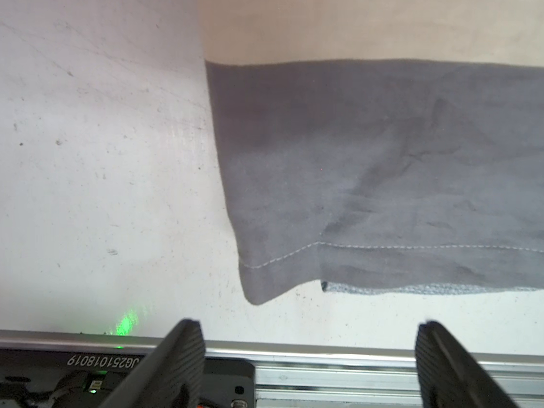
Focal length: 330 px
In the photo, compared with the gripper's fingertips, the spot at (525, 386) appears lower.
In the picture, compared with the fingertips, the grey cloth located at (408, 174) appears higher.
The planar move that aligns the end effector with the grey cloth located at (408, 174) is 1.6 inches right and 1.0 inches up.
